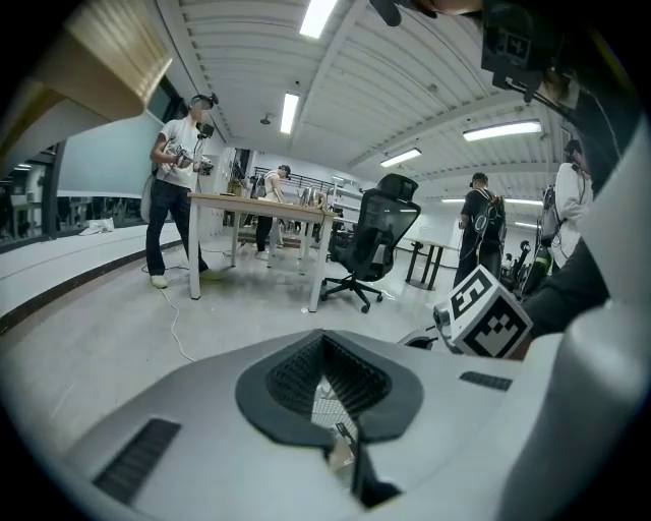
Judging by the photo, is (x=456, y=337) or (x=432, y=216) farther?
(x=432, y=216)

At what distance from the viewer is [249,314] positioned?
952mm

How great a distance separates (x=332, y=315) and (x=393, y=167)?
4.740 m

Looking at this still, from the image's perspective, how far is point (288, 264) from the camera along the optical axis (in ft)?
7.760

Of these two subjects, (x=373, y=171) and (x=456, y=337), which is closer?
(x=456, y=337)

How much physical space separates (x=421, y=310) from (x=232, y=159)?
20.973 ft

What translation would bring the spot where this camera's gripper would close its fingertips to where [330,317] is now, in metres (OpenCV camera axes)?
(0.040, 0.408, 1.004)

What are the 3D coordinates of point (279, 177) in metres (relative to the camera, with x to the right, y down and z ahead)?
(-0.732, -1.311, 2.322)

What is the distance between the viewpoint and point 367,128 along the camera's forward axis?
103.21 inches

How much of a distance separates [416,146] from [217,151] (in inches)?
189.00

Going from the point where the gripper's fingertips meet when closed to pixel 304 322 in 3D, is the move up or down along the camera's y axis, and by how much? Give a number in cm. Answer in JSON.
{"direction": "down", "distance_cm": 39.7}

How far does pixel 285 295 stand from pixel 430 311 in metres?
1.534

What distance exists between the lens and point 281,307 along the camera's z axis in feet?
3.713

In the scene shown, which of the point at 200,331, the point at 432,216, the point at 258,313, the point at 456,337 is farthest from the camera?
the point at 432,216

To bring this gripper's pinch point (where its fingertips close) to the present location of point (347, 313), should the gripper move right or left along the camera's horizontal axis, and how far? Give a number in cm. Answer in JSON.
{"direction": "right", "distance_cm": 18.7}

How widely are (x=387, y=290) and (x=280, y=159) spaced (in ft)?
16.685

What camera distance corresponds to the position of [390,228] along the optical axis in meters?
1.110

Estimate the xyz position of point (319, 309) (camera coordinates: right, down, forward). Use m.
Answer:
(-0.031, 0.431, 1.212)

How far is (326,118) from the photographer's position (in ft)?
8.229

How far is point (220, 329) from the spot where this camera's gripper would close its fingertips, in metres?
0.948

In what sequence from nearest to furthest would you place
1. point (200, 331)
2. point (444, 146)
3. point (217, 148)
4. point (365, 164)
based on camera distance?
point (200, 331) < point (444, 146) < point (217, 148) < point (365, 164)

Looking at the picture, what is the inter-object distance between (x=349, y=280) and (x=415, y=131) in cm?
303.4

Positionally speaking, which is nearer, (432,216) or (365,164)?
(365,164)

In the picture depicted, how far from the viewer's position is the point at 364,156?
377.9 centimetres

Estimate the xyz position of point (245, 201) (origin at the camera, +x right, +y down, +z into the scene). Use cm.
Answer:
(-48.3, -34.1, 86.5)

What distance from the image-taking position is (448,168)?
313.1cm

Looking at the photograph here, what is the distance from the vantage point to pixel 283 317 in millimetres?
1009
